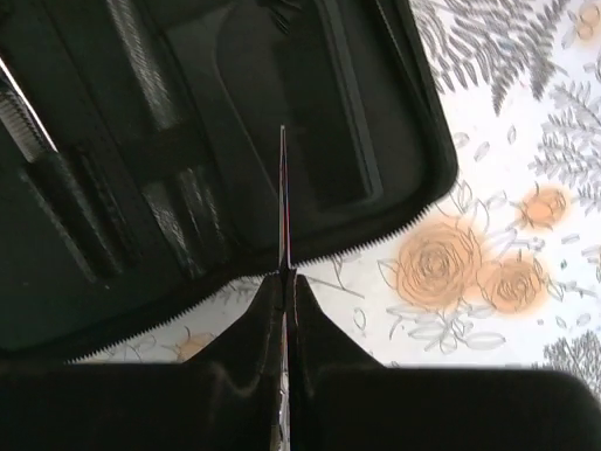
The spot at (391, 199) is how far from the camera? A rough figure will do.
Close to 18 centimeters.
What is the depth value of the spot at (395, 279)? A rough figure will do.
Looks like 21 centimeters.
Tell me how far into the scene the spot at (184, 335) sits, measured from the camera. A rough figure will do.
About 21 centimeters.
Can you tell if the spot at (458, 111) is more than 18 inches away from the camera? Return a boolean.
false
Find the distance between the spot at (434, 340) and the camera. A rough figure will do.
Close to 22 centimeters.
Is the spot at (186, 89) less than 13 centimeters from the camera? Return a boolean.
false
